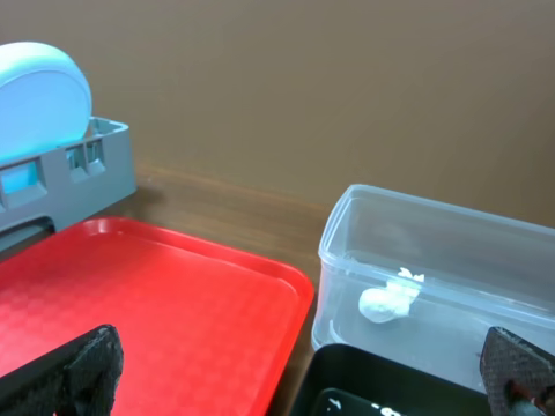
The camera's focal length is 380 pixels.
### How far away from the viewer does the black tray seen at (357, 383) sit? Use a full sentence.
The black tray has a depth from the camera of 30.2 cm.

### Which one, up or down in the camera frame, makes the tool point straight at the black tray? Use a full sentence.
To aim directly at the black tray, the end effector must shift, in its own camera frame, down.

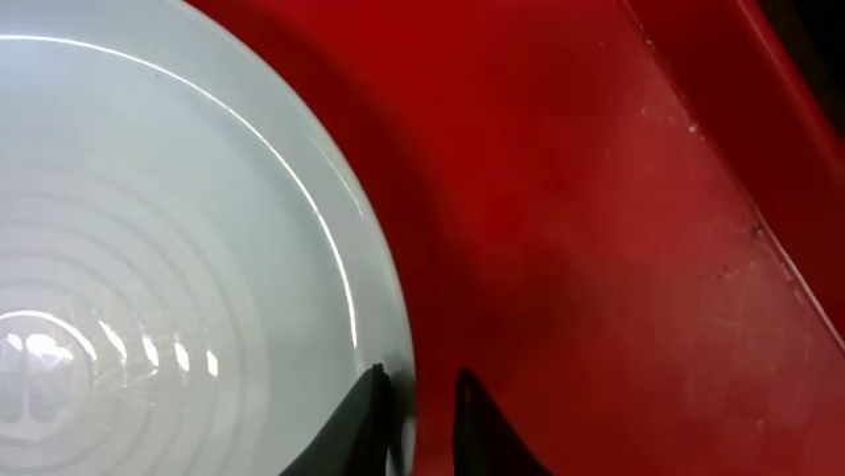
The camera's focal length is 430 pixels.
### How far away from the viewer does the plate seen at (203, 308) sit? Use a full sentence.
The plate has a depth from the camera of 11.2 cm.

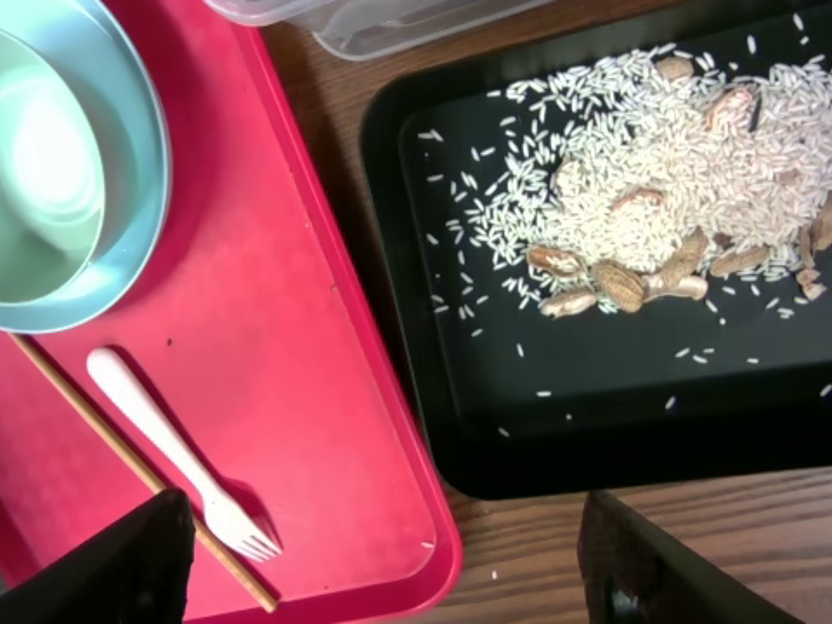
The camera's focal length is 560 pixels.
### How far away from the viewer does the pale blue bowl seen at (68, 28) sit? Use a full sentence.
The pale blue bowl has a depth from the camera of 25.0 cm.

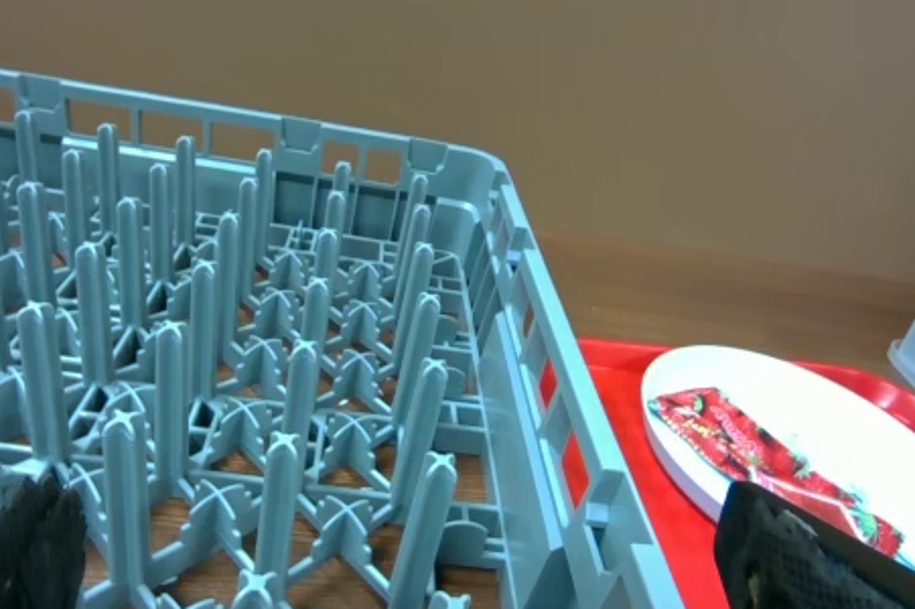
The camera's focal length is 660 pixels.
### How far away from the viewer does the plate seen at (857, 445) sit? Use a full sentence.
The plate has a depth from the camera of 40.6 cm.

